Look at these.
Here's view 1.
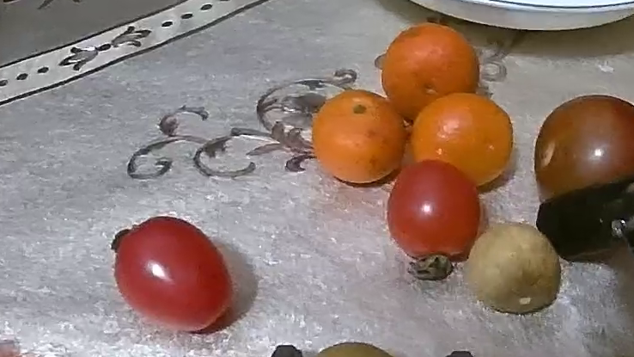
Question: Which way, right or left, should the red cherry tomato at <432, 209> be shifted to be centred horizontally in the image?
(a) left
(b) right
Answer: (a) left

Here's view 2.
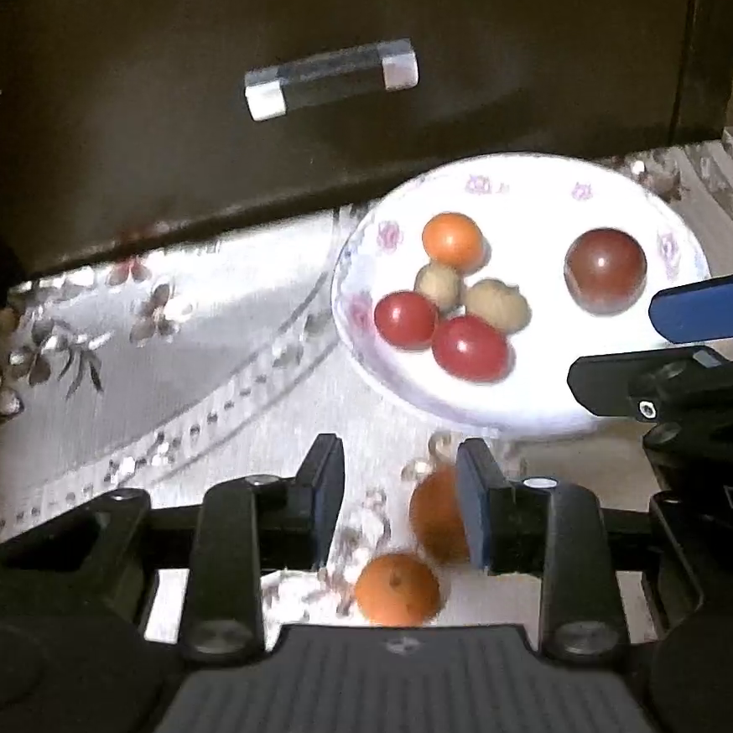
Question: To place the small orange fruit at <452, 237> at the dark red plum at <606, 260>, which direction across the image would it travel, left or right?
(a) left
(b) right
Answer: (b) right

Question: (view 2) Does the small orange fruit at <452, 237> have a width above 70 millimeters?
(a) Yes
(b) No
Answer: (b) No

